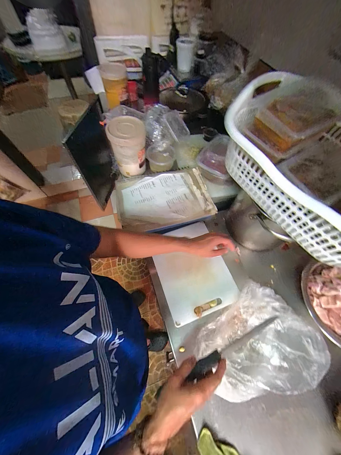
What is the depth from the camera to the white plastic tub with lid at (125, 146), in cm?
57.4
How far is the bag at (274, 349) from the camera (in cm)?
40.3
